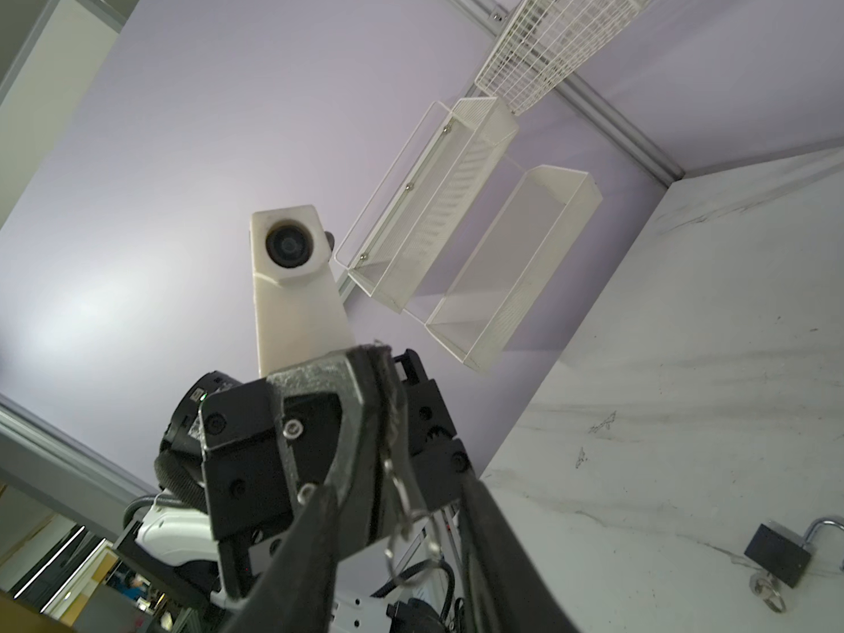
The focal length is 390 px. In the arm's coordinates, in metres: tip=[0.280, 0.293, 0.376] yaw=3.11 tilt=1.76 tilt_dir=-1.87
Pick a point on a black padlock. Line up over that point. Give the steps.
Black padlock: pixel (778, 555)
Spot straight below the gripper: (390, 500)
Gap right in the picture ≈ 0.038 m
Gap up in the picture ≈ 0.176 m, ignoring height (the point only appears below the landing spot because of the viewpoint)
Picture right, in the arm's axes = (cos(yaw), sin(yaw)) = (cos(3.11), sin(3.11)) = (-1.000, 0.032)
Picture up, in the arm's axes = (-sin(yaw), cos(yaw)) = (-0.032, -1.000)
Move = gap right × picture right + gap up × picture up = 0.038 × (-1.000, 0.032) + 0.176 × (-0.032, -1.000) = (-0.044, -0.175) m
New position = tip + move = (0.280, 0.293) + (-0.044, -0.175) = (0.236, 0.118) m
Length of the move = √((-0.044)² + (-0.175)²) = 0.180 m
Already lined up (within 0.02 m)? 0.180 ≥ 0.02, so no
